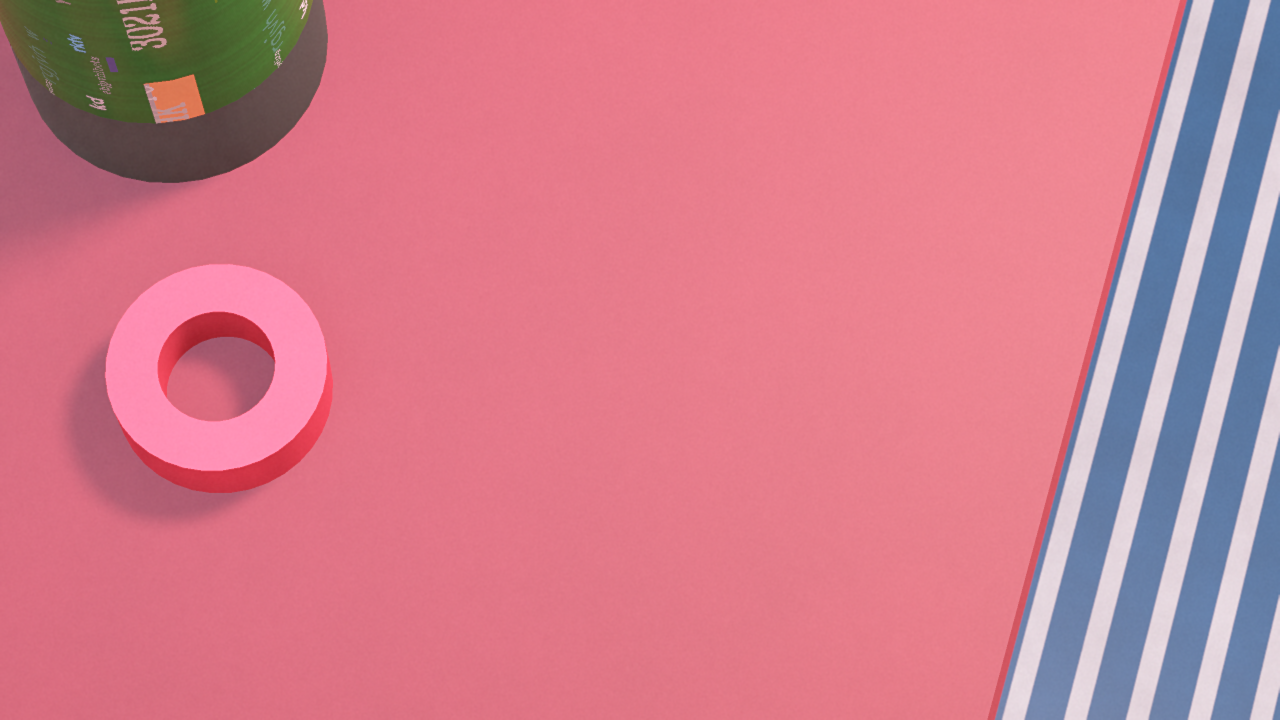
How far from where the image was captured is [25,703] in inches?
33.61

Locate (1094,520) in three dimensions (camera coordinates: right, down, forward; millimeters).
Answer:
(266, 94, 1871)

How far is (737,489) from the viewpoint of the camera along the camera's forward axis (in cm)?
87.6

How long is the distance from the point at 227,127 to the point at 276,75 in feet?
0.067

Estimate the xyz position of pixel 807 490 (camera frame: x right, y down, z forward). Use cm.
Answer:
(4.6, 3.6, 87.6)

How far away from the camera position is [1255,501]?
187.5 centimetres

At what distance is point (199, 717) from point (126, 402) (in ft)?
0.286

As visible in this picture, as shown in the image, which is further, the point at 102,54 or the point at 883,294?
the point at 883,294

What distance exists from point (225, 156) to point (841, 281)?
177 mm

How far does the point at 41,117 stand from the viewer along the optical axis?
914 millimetres

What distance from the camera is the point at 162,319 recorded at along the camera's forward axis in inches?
34.36

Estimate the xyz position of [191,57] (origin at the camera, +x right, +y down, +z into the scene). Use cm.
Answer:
(-11.8, -7.9, 84.0)

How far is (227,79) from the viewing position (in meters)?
0.860

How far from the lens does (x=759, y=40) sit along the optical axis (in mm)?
925

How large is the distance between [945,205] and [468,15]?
0.488 feet

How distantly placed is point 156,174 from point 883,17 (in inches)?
8.41

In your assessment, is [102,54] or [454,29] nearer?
[102,54]

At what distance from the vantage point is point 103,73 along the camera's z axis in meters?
0.844

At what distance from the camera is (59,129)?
0.902 m

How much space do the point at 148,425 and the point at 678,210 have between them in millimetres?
161
